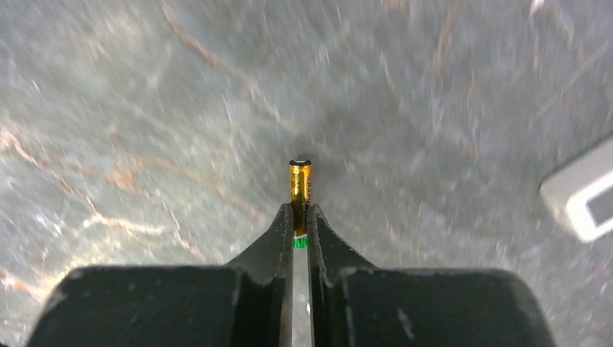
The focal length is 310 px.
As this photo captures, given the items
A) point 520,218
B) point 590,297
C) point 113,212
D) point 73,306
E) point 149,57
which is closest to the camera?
point 73,306

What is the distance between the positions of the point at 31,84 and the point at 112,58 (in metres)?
0.04

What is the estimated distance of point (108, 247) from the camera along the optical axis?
16.2 cm

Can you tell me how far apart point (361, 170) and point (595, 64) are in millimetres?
117

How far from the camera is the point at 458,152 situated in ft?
0.51

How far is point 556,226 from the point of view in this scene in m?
0.18

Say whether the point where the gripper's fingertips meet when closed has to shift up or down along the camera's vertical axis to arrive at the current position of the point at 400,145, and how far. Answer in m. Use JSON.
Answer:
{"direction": "up", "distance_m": 0.031}

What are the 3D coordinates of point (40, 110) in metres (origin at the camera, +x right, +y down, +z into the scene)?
(-0.111, -0.027, 0.130)

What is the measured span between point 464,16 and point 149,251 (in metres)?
0.19

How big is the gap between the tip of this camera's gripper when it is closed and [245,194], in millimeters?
30

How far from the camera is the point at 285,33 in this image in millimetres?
126

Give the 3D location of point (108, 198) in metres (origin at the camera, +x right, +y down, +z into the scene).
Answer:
(-0.095, 0.012, 0.150)

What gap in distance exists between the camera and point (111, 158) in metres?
0.14

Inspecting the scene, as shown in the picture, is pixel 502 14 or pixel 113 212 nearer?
pixel 502 14

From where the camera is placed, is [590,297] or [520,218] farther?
[590,297]

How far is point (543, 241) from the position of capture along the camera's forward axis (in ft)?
0.62

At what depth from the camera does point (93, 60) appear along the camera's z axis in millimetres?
124

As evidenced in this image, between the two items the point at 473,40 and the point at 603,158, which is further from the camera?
the point at 603,158

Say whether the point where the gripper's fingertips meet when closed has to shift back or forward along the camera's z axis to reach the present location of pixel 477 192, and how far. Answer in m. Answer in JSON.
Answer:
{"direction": "forward", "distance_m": 0.019}

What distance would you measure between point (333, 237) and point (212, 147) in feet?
0.24

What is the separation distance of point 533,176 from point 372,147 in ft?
0.30

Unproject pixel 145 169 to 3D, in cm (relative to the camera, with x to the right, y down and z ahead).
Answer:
(-7.4, -0.2, 14.5)

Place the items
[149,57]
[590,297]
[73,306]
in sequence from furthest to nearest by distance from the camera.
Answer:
1. [590,297]
2. [149,57]
3. [73,306]

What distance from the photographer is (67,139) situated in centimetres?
13.6

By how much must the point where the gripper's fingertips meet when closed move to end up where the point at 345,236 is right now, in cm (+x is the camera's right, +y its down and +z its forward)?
(2.4, 1.7, 2.3)

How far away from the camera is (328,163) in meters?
0.15

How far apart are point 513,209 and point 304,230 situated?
12.2 centimetres
